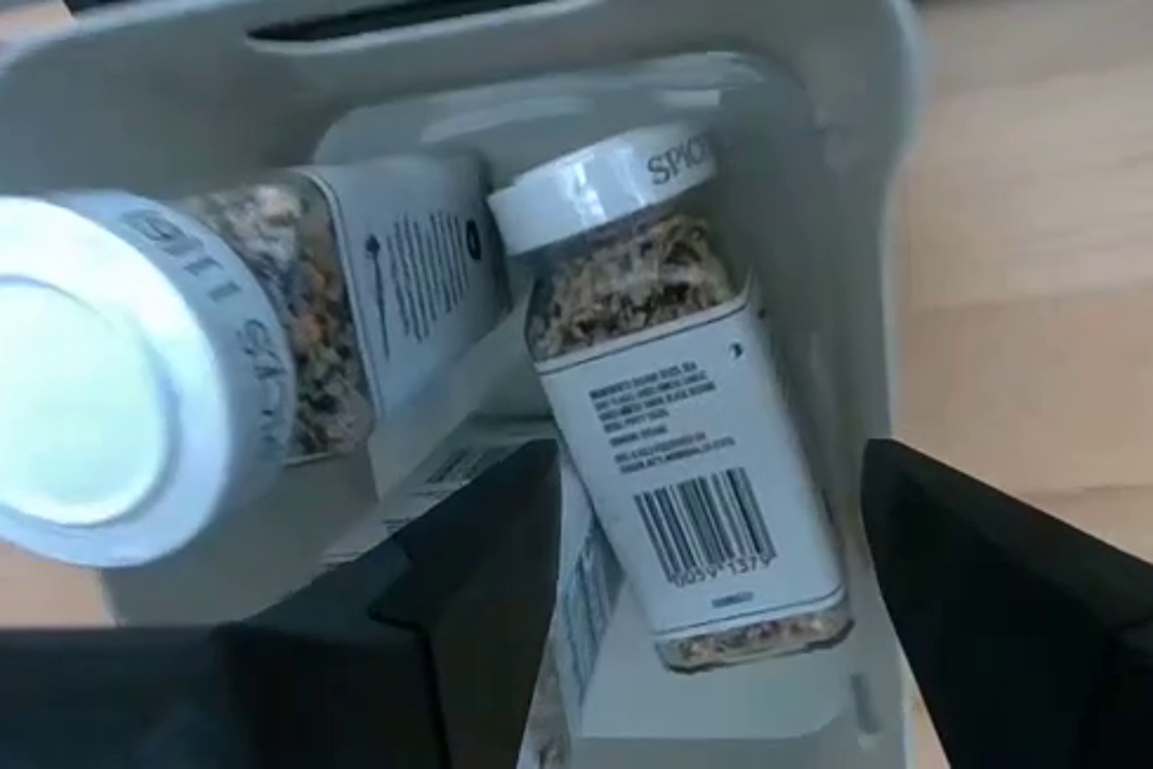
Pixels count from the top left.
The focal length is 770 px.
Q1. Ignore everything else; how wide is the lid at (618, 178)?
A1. 1.3 cm

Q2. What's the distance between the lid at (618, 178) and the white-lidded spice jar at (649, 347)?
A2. 3.0 cm

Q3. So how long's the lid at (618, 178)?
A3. 4.1 cm

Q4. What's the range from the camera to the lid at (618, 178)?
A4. 13.1 cm

